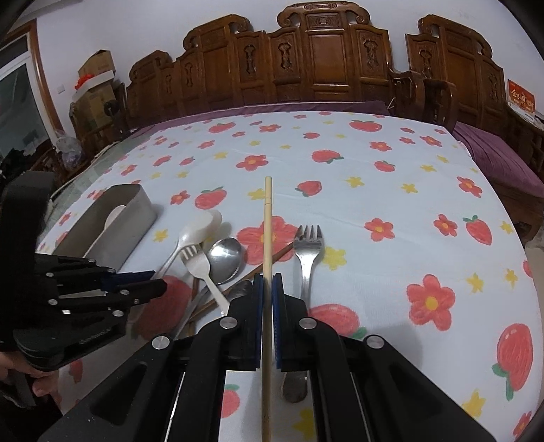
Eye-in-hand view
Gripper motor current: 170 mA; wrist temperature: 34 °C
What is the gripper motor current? 170 mA
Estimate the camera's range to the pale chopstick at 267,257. 13.2 cm
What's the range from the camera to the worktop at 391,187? 26.7 cm
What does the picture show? A pile of spoons, a fork and other utensils lies on a table with a strawberry-patterned cloth, in front of carved wooden seating.
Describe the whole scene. A table covered with a white cloth printed with strawberries and flowers holds a pile of utensils and a grey box on its left side. Black gripper parts and a long pale wooden stick are in the foreground. Behind the table is a dark wooden bench with a carved back against a pale wall.
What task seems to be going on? Utensils on a table seem to be getting picked up or sorted, perhaps into the grey box.
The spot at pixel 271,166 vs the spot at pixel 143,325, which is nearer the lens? the spot at pixel 143,325
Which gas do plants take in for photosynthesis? Carbon dioxide
